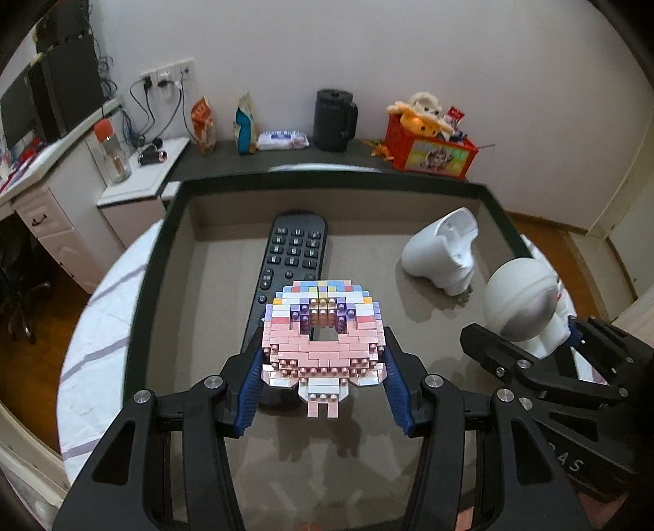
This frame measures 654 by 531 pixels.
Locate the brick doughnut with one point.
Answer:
(323, 339)

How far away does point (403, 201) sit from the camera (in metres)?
0.215

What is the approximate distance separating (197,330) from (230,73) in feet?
3.139

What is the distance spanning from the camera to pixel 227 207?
0.663 ft

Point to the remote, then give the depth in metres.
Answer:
(292, 262), 0.177 metres

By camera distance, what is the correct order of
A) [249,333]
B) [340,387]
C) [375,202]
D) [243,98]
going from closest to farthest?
[340,387]
[249,333]
[375,202]
[243,98]

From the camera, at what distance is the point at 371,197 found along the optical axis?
8.25 inches

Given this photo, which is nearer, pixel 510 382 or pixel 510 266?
pixel 510 382

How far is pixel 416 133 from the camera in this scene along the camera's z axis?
70.9cm

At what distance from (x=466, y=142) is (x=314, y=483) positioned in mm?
1088

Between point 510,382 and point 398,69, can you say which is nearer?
point 510,382

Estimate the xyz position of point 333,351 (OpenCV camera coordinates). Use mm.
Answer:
(5, 32, 94)

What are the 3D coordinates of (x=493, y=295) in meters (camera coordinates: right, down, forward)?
(0.089, 0.014, 0.107)

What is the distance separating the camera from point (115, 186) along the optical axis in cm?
67.0

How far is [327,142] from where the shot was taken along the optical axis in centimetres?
84.6

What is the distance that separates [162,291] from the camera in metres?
0.137

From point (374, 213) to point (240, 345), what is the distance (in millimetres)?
159

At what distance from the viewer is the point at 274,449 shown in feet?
0.398

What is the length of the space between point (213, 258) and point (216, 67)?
90.9 centimetres
